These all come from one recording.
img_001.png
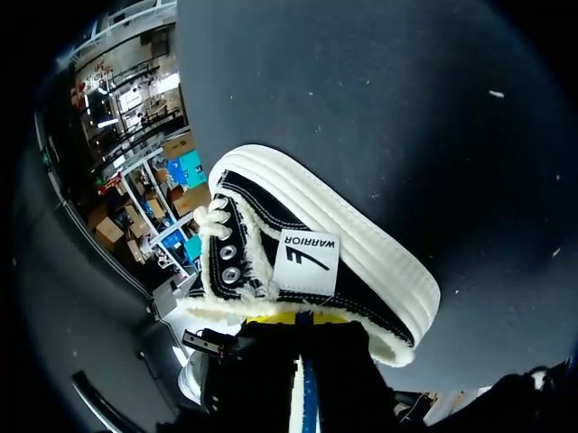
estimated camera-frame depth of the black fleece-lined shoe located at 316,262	97 millimetres
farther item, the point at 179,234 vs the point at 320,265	The point at 179,234
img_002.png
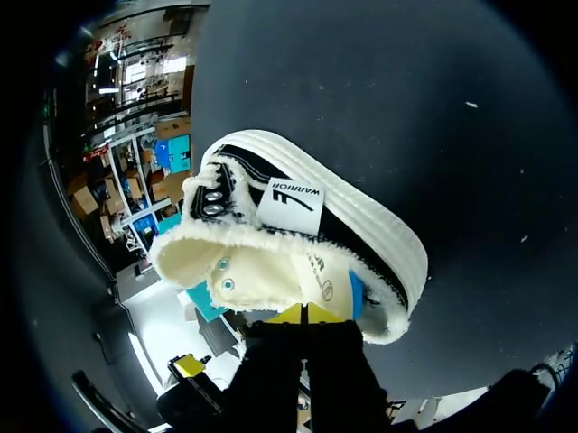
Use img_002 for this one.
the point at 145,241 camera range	2662 millimetres
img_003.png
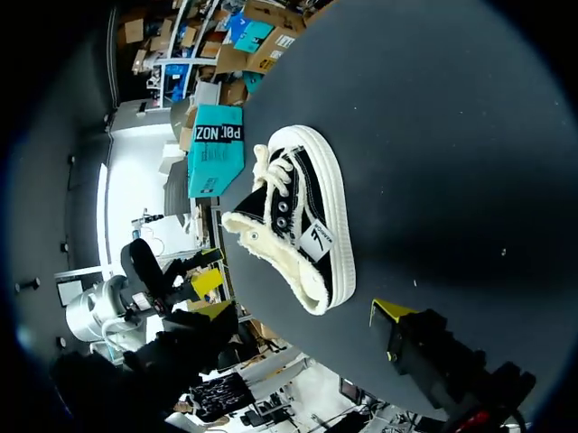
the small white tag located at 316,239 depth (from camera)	209 millimetres
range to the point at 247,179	486 millimetres
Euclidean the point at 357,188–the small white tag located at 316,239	77 millimetres
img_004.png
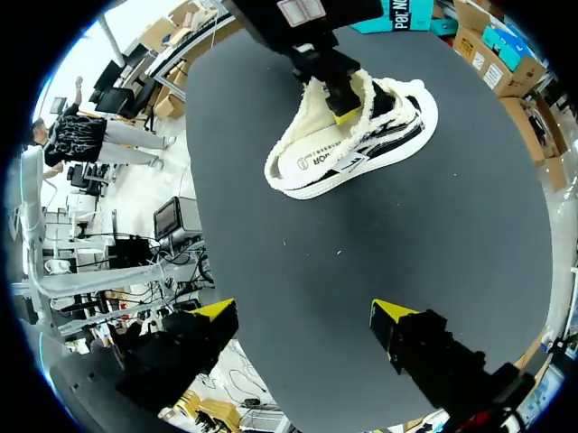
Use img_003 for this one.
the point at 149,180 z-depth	2510 millimetres
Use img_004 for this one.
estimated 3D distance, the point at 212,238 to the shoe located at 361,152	266 millimetres
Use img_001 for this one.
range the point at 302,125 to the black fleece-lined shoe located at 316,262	90 millimetres
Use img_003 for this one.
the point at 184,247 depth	2710 millimetres
